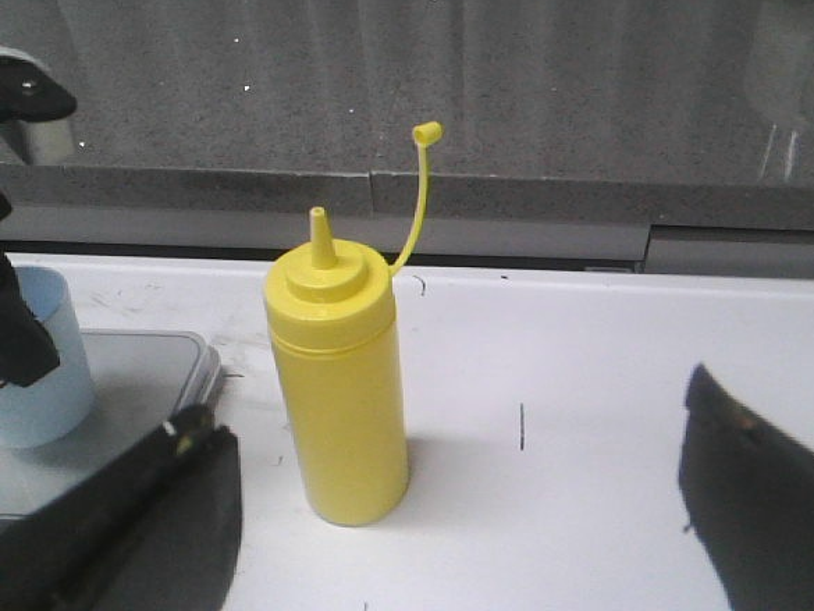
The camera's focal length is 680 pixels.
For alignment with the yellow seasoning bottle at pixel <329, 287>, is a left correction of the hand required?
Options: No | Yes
Yes
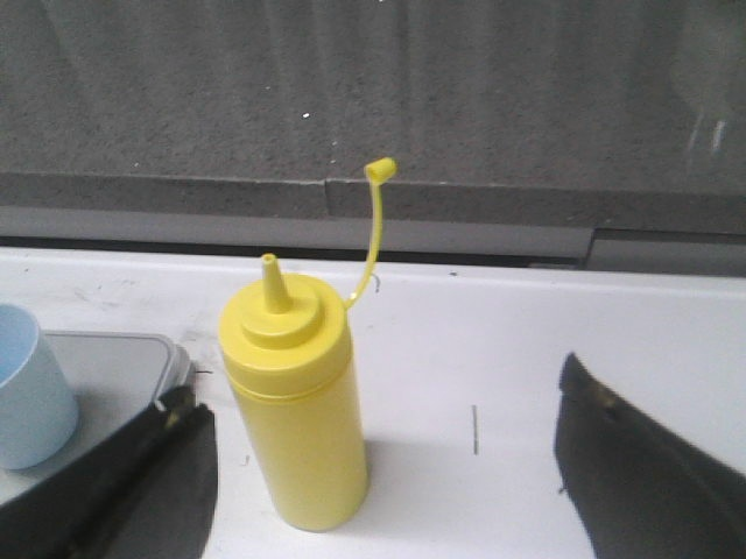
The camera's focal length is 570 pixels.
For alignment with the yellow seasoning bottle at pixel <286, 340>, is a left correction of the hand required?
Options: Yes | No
Yes
